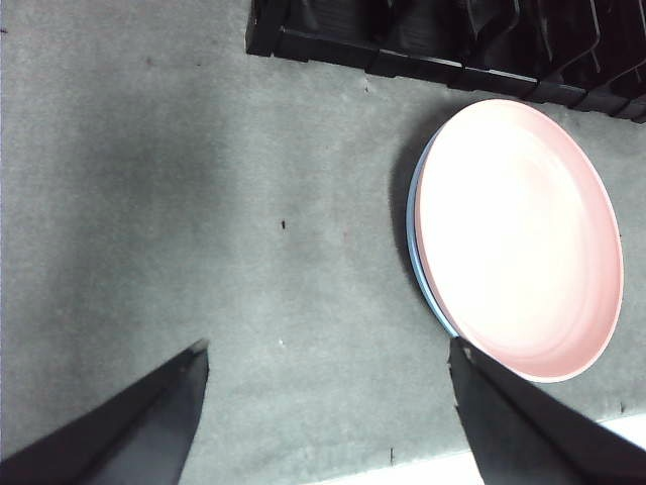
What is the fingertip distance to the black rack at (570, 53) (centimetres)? 33.9 cm
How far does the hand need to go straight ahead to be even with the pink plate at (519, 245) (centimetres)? 22.7 cm
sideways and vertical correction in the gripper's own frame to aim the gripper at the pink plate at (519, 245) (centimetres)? 14.4 cm to the right, then 5.5 cm down
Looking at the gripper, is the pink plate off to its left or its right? right
